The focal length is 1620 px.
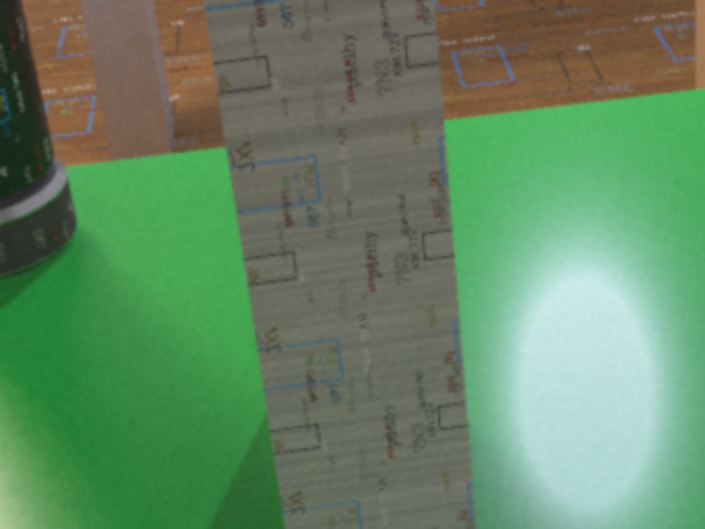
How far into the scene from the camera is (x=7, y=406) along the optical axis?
0.67m

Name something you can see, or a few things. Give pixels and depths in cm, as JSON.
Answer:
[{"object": "box", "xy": [342, 209], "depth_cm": 41.2}]

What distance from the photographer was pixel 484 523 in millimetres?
575

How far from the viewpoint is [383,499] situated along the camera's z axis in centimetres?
45.9

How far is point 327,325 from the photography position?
0.43 m

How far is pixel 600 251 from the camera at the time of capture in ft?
2.40

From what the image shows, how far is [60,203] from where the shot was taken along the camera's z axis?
774mm
